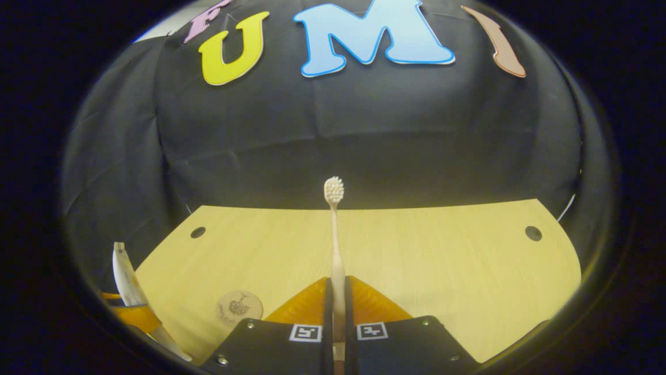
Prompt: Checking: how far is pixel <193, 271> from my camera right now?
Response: Close to 11.1 inches.

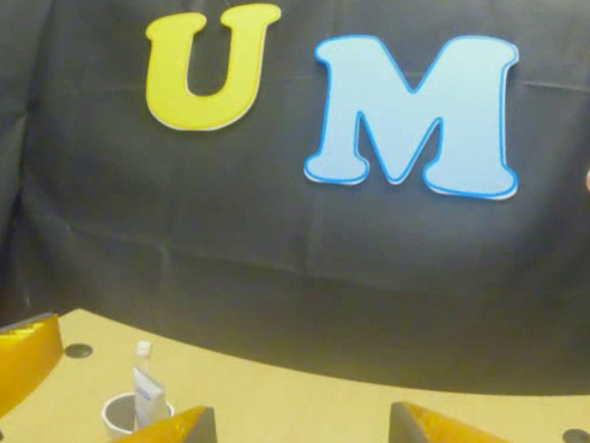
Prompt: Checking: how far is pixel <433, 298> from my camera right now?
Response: Close to 25.8 inches.

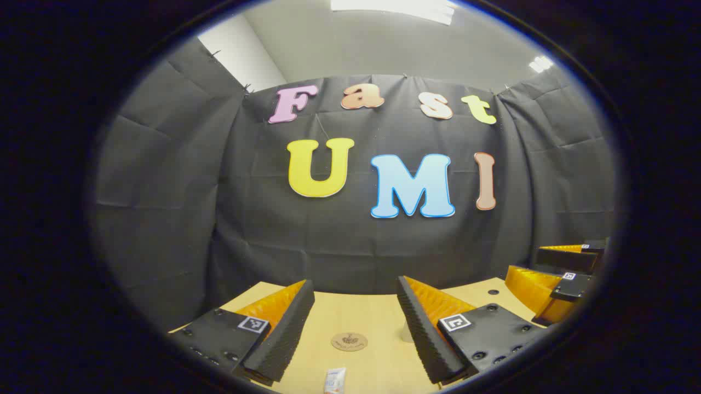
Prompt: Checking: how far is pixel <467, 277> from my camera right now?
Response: Close to 28.6 inches.

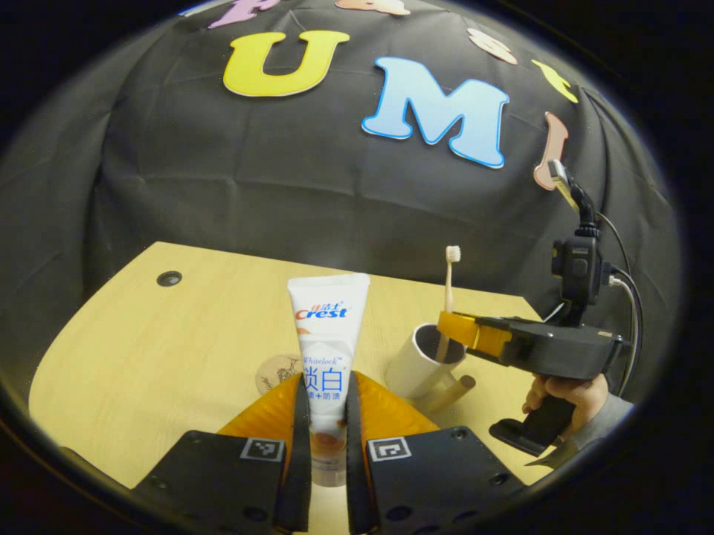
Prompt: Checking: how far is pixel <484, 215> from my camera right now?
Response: Close to 25.4 inches.

